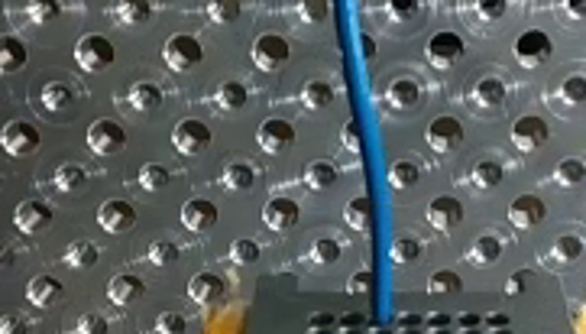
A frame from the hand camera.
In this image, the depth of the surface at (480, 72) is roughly 22.2 cm.
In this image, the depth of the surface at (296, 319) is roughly 12.4 cm.
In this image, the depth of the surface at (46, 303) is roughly 25.4 cm.
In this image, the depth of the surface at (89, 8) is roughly 22.7 cm.
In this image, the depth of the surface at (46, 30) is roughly 22.9 cm.
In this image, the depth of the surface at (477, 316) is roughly 12.0 cm.
